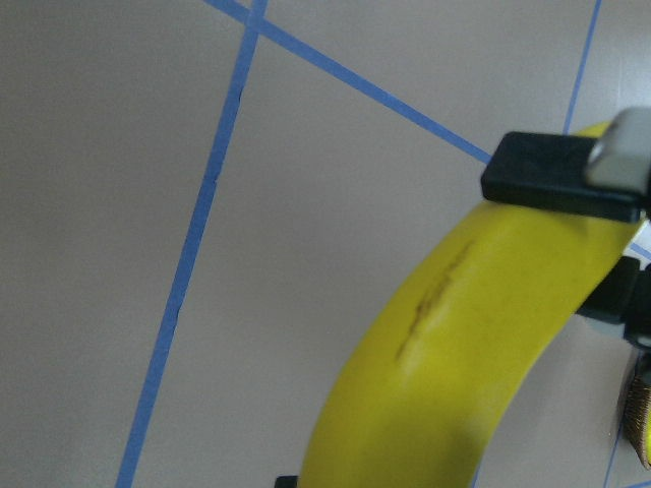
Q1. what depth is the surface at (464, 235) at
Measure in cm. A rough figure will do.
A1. about 13 centimetres

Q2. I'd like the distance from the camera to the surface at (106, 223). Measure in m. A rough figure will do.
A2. about 0.26 metres

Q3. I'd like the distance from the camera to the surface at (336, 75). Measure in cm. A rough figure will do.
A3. about 34 centimetres

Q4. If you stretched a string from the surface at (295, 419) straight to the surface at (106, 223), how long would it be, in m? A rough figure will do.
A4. about 0.20 metres

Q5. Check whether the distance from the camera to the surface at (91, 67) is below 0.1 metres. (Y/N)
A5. N

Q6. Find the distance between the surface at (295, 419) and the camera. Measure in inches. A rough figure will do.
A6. about 14 inches

